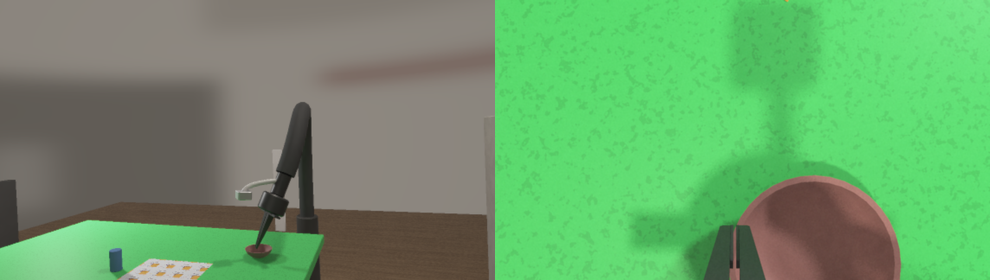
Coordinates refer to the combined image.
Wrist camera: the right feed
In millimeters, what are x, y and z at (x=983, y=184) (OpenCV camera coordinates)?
(135, 25, 178)

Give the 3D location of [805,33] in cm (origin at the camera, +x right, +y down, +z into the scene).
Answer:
(3.7, -6.2, 18.5)

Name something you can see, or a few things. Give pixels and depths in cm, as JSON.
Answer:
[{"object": "bowl", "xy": [820, 232], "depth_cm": 17.3}]

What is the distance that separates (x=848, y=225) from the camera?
171 millimetres

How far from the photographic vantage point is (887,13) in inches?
7.29

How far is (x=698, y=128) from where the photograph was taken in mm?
182

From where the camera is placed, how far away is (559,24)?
7.35 inches

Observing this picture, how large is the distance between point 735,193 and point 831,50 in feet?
0.32

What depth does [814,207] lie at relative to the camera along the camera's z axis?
173 mm

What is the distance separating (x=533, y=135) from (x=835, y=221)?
178 millimetres

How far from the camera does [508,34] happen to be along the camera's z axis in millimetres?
187

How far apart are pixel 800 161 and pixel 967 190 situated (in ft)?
0.31

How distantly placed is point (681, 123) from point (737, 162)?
1.57 inches

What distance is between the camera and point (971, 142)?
180 millimetres

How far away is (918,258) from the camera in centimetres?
17.6
